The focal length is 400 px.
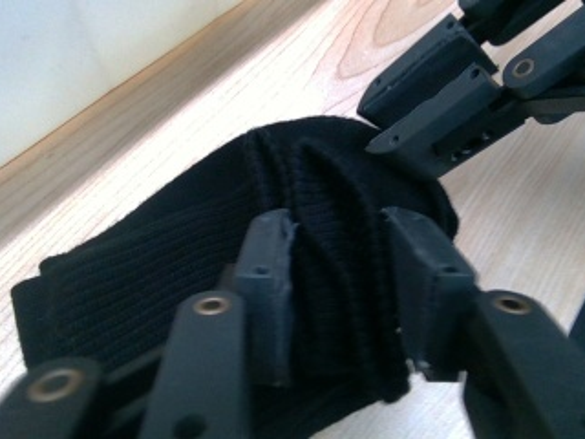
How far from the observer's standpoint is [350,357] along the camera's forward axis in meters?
0.09

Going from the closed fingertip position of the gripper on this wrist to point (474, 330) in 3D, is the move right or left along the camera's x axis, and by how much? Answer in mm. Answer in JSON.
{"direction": "right", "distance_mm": 17}

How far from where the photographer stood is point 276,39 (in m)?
0.18

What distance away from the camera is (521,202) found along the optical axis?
6.54 inches

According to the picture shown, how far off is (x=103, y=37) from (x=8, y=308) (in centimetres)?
9.4

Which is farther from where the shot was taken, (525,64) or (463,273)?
(525,64)

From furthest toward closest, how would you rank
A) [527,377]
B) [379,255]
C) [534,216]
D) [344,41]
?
[344,41] → [534,216] → [379,255] → [527,377]

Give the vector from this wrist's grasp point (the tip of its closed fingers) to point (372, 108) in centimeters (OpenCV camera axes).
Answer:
(1.1, -3.9, 0.2)

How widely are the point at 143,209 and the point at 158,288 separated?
0.03m

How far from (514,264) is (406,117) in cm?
9.2

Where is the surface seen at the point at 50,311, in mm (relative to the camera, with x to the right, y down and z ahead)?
(-56, 21, 91)

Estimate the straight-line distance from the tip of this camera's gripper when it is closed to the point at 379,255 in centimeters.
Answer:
2.2

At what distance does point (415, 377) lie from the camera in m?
0.13

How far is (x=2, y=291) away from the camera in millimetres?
128

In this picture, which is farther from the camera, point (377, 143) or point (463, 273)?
point (377, 143)

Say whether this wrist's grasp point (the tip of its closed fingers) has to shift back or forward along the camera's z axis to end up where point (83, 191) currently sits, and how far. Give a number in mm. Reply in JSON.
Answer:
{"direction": "forward", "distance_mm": 31}

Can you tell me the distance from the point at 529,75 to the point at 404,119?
0.03 m

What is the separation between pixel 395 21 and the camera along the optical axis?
195 millimetres

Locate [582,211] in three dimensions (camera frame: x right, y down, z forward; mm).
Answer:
(125, -4, 169)

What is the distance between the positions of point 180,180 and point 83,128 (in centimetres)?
6.1

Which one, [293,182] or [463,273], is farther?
[293,182]

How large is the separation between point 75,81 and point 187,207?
2.72 inches

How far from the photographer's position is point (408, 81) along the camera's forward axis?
104 mm

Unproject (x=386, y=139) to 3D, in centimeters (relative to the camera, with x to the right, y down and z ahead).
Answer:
(2.5, -2.1, 10.4)

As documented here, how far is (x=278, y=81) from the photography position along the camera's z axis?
0.17 metres

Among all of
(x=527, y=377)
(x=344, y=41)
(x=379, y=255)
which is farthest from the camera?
(x=344, y=41)

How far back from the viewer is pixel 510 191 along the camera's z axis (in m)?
0.17
